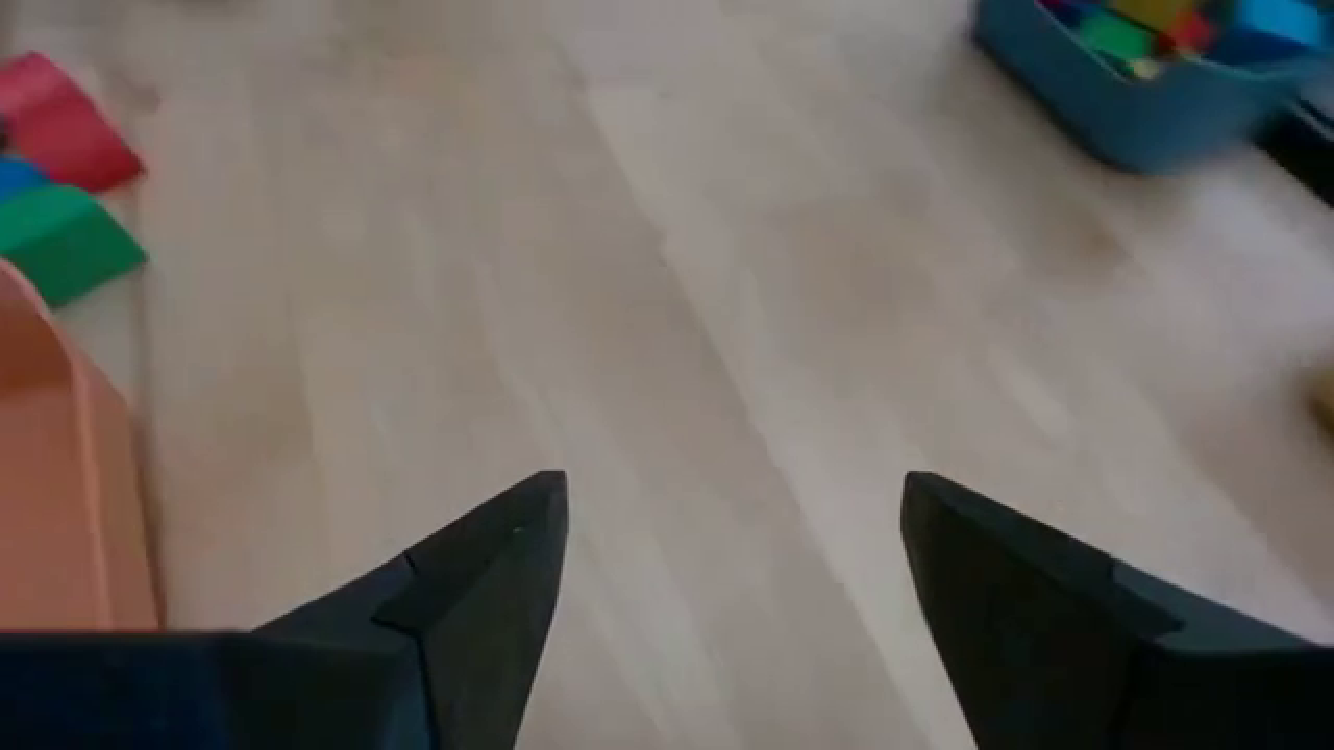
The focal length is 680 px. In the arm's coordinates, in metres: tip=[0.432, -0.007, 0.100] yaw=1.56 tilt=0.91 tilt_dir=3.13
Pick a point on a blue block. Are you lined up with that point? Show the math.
Blue block: pixel (21, 176)
Going straight down, the gripper lands at: (709, 628)
Offset right in the picture ≈ -0.244 m
Offset up in the picture ≈ 0.144 m
Picture right, in the arm's axes = (cos(yaw), sin(yaw)) = (cos(1.56), sin(1.56)) = (0.011, 1.000)
Picture up, in the arm's axes = (-sin(yaw), cos(yaw)) = (-1.000, 0.011)
Move = offset right × picture right + offset up × picture up = -0.244 × (0.011, 1.000) + 0.144 × (-1.000, 0.011) = (-0.147, -0.242) m
Target = tip + move = (0.432, -0.007) + (-0.147, -0.242) = (0.285, -0.249) m
Distance to move = √((-0.147)² + (-0.242)²) = 0.283 m
Lined up (within 0.02 m)? 0.283 ≥ 0.02, so no
